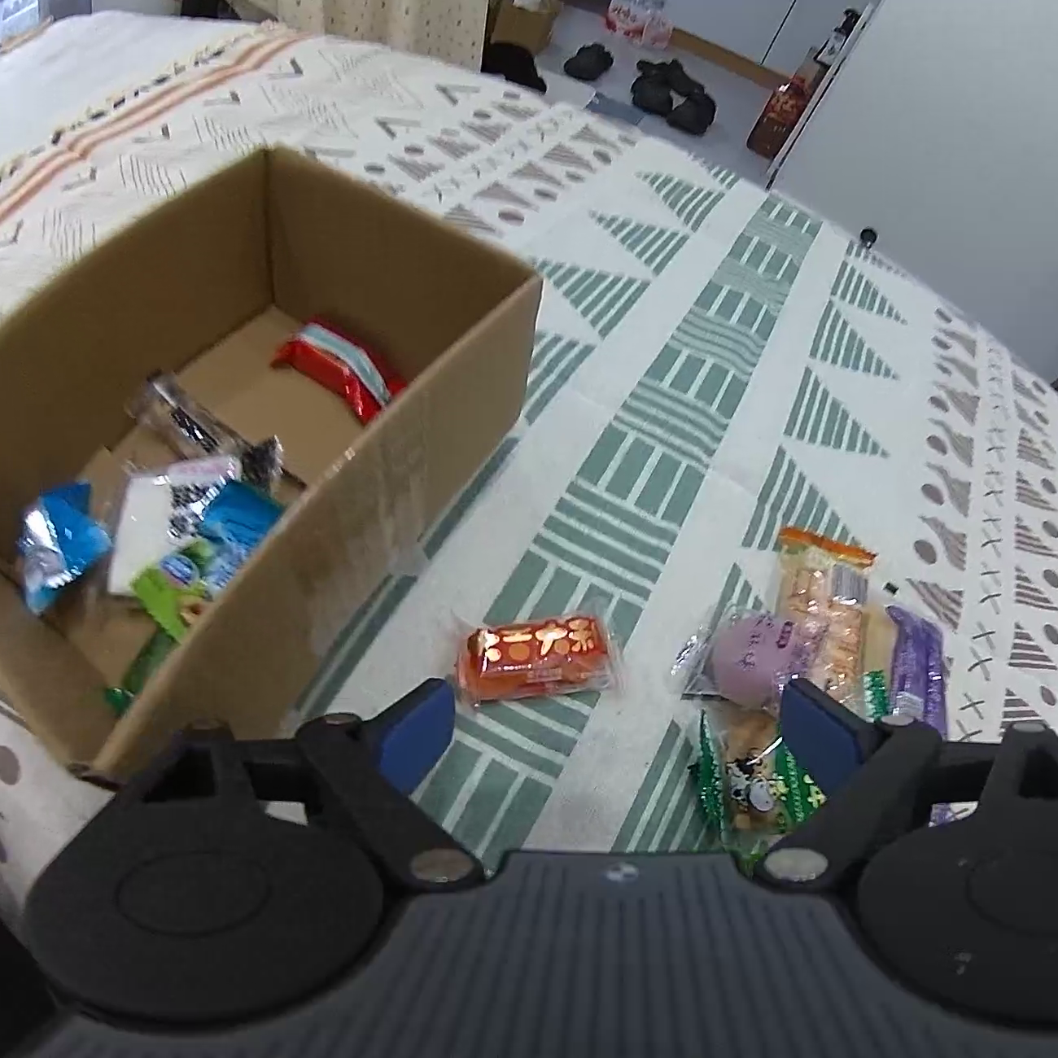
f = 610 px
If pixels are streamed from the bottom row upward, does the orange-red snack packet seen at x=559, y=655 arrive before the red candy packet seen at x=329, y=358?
Yes.
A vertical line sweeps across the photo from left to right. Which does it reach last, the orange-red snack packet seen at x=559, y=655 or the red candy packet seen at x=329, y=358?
The orange-red snack packet.
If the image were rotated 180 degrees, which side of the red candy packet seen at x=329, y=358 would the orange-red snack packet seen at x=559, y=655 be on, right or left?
Left.
